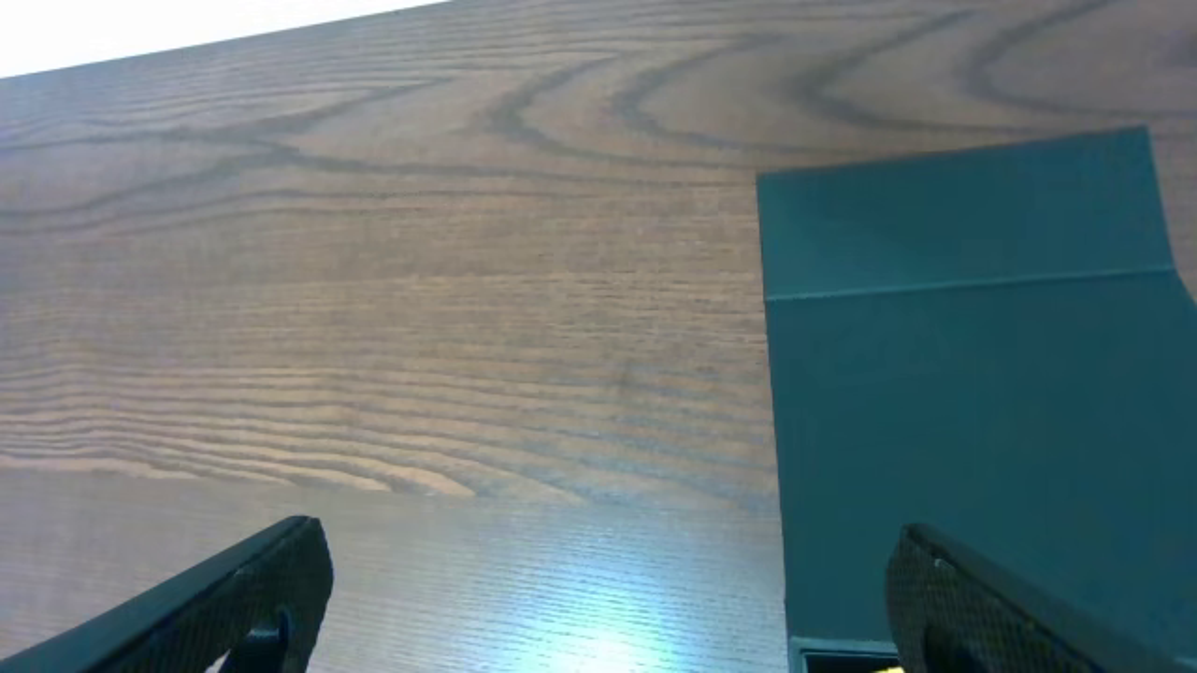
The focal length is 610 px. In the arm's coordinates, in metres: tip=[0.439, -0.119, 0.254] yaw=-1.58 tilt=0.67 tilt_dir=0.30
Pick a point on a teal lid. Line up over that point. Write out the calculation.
Teal lid: at (973, 374)
Spot straight below the gripper: (705, 478)
Error right in the picture: about 0.133 m
Error up in the picture: about 0.053 m
Picture right, in the arm's axes = (cos(yaw), sin(yaw)) = (cos(-1.58), sin(-1.58)) = (-0.009, -1.000)
Picture up, in the arm's axes = (-sin(yaw), cos(yaw)) = (1.000, -0.009)
Move = error right * picture right + error up * picture up = 0.133 * (-0.009, -1.000) + 0.053 * (1.000, -0.009) = (0.052, -0.133) m
Goal = tip + move = (0.439, -0.119) + (0.052, -0.133) = (0.491, -0.252) m
Length of the move = sqrt(0.052^2 + (-0.133)^2) = 0.143 m
Lined up before moving (within 0.02 m)? 0.143 >= 0.02, so no
